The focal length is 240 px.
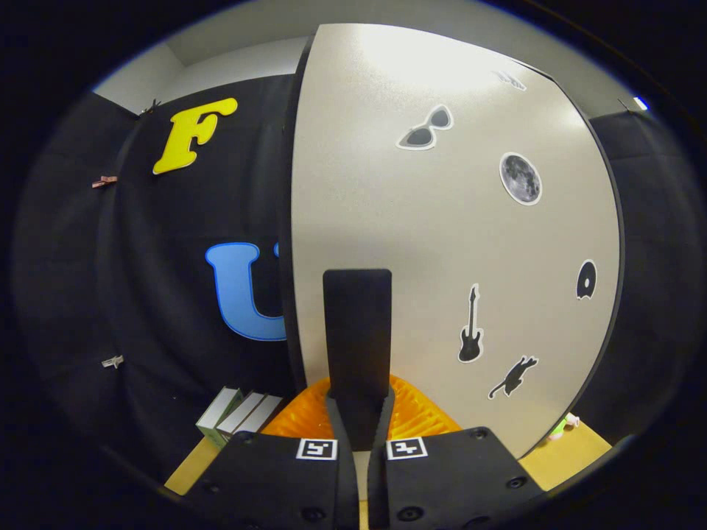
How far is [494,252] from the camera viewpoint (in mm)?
139

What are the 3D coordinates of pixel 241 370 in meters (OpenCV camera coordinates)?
(-0.333, 0.348, 0.587)

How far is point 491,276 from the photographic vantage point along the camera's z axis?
0.140m

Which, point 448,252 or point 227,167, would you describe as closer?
point 448,252

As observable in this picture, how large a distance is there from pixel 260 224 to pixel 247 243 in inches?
2.45

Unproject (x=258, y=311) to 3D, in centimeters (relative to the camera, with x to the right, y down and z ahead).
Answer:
(-24.7, 13.5, 58.4)

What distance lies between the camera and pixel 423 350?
0.469 feet

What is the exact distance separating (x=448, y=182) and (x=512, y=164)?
62mm

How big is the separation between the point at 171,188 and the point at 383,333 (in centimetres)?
75.2

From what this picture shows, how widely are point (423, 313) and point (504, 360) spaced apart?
88 millimetres

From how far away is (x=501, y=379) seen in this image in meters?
0.147

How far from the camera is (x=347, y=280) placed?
0.106 m

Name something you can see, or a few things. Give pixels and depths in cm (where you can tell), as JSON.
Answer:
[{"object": "wooden tabletop", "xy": [567, 456]}, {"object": "moon", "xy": [520, 177], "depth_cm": 13.5}, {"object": "flat dark slab", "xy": [358, 335], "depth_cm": 10.7}, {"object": "guitar", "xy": [471, 328], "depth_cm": 14.3}, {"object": "cabinet door", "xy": [401, 221]}]

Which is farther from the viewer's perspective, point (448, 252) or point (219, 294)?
point (219, 294)

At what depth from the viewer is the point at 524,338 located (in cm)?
14.4

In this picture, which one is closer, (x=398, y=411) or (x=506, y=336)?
(x=398, y=411)

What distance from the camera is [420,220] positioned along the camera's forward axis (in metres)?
0.137

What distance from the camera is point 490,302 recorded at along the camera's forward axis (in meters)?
0.142
